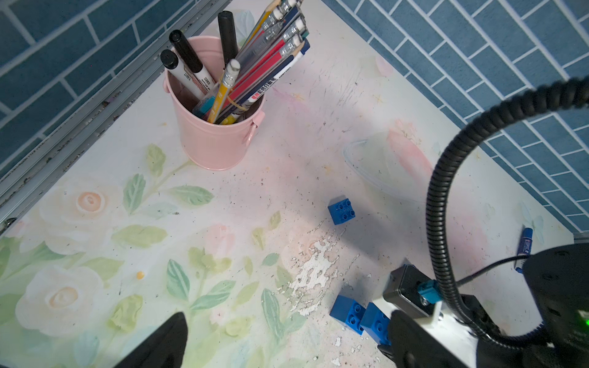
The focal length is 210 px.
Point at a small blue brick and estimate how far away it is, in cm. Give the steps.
Pixel: (348, 311)
Edge pixels: (344, 325), (356, 302)
Size in pixels = √((356 - 344)² + (325 - 302)²) = 26 px
Physical size ≈ 3.3 cm
Distance = focal length · physical size / size in pixels = 210 · 3.3 / 26 = 26.7 cm
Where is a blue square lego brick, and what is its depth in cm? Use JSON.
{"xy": [375, 321], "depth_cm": 24.7}
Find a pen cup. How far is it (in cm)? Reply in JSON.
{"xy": [215, 144], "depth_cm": 22.6}
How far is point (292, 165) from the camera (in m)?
0.34
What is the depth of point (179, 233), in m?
0.26
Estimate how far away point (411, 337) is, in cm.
7.5
